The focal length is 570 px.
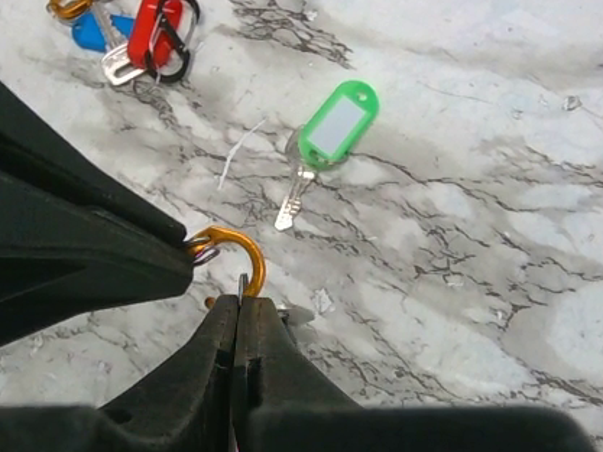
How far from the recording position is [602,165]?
0.837 ft

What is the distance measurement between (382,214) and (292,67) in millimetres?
88

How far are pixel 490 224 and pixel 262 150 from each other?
108mm

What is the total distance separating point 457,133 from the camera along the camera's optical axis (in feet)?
0.871

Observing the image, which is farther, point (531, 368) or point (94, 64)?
point (94, 64)

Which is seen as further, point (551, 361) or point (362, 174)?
point (362, 174)

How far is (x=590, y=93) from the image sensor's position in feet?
0.874

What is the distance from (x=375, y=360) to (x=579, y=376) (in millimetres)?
80

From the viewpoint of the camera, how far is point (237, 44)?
291mm

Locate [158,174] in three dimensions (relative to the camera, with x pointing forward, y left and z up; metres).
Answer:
(0.272, 0.069, 0.025)

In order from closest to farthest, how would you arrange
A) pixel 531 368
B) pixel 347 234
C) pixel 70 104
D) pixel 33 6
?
1. pixel 531 368
2. pixel 347 234
3. pixel 70 104
4. pixel 33 6

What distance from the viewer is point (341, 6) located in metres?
0.293

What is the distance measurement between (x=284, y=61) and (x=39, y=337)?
6.93 inches

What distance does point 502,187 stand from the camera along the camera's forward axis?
256 millimetres

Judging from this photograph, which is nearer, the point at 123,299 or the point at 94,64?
the point at 123,299

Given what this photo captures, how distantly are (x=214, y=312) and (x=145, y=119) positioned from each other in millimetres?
183

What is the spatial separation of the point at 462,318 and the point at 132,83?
196mm

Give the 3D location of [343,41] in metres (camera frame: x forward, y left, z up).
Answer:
(0.286, -0.021, 0.092)

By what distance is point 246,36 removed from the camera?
11.50 inches

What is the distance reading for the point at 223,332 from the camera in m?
0.111

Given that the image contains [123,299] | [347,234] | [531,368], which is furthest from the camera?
[347,234]

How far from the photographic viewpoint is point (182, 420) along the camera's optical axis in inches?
2.73

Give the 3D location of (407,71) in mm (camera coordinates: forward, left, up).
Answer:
(278, -50, 74)
